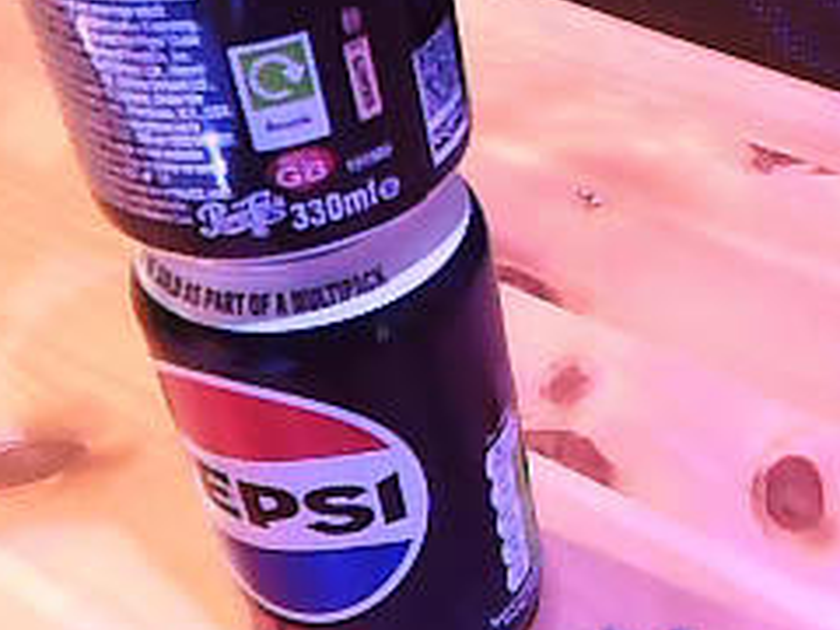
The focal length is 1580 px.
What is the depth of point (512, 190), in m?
0.466
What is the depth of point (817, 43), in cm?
48.9
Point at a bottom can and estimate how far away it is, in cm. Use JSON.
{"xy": [351, 428], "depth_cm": 27.5}
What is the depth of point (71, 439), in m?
0.397
